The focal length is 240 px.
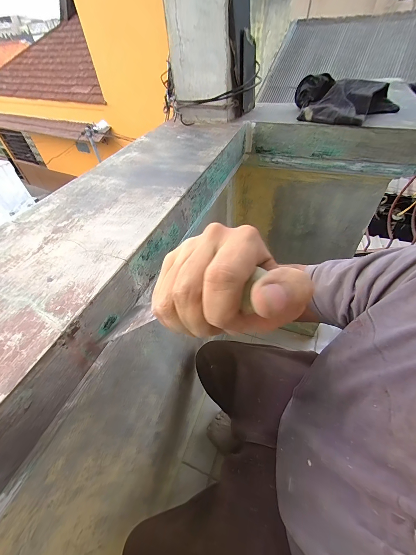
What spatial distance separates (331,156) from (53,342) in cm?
71.1

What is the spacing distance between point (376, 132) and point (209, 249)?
0.652 metres

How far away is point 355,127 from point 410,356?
564 mm

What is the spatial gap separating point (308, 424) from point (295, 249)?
0.656 metres

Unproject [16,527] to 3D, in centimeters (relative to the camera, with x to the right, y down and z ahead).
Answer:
(-21.2, 27.6, 26.4)

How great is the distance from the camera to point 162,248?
34.2 centimetres

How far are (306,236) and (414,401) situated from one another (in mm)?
701

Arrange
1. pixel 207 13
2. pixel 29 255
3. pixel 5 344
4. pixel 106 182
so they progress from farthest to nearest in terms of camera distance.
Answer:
pixel 207 13 > pixel 106 182 > pixel 29 255 > pixel 5 344

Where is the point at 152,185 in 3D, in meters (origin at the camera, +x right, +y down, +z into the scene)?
(-0.094, -0.155, 0.404)

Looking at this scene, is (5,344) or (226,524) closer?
(5,344)

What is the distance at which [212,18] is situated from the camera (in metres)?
0.495

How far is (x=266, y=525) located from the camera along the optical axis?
14.51 inches

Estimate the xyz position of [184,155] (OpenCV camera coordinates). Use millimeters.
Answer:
(-48, -246, 483)

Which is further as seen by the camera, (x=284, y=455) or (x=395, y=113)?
(x=395, y=113)

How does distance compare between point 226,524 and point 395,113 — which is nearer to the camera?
point 226,524

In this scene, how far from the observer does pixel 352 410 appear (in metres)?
0.244

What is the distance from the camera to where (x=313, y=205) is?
2.522 feet

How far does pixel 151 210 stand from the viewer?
1.131 ft

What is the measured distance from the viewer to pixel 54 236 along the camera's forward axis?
318mm

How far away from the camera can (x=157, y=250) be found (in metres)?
0.331

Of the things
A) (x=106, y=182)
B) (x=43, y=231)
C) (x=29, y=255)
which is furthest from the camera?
(x=106, y=182)

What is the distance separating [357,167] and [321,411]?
604mm

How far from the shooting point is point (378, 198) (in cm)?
69.3
